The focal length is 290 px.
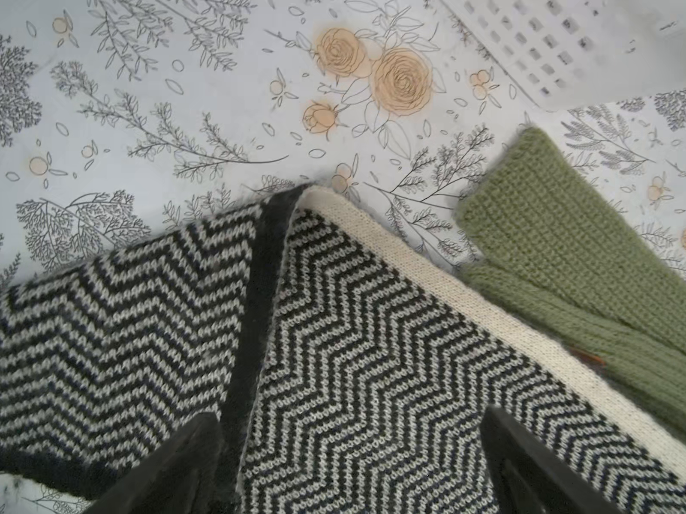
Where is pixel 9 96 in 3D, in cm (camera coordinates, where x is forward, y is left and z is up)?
(15.5, 17.7, 8.0)

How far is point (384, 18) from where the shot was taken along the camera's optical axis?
0.175 m

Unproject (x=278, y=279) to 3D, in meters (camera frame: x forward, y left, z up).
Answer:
(0.163, 0.036, -0.012)

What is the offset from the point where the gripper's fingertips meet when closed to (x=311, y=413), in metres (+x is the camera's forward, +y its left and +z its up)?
(0.078, 0.019, -0.037)

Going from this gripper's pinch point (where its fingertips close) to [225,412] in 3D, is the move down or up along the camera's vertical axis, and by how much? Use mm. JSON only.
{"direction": "down", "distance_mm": 30}

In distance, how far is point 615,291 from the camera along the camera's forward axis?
0.193 m

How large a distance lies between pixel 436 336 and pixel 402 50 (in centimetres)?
16.5

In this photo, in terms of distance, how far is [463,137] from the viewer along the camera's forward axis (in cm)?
18.1

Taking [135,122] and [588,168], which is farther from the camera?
[588,168]

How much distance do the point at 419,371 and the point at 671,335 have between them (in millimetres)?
181

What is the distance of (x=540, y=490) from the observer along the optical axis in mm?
65

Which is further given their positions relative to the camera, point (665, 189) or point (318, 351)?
point (665, 189)

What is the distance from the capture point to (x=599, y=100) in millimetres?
145

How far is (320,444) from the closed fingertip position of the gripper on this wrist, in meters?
0.097

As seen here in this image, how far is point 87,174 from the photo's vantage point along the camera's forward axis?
16.0 cm

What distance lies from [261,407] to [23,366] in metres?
0.129

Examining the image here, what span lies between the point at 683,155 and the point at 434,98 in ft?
0.590

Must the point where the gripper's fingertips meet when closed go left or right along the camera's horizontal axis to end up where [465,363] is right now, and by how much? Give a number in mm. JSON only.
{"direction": "right", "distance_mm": 75}

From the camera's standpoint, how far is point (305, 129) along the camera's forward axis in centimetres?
17.1

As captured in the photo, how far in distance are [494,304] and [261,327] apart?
144 mm

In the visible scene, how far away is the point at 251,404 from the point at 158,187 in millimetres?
126

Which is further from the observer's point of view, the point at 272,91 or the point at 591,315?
the point at 591,315

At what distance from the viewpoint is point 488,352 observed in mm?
180

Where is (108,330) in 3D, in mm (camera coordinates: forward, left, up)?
(159, 128, -38)

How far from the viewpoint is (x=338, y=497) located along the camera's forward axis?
0.214 feet
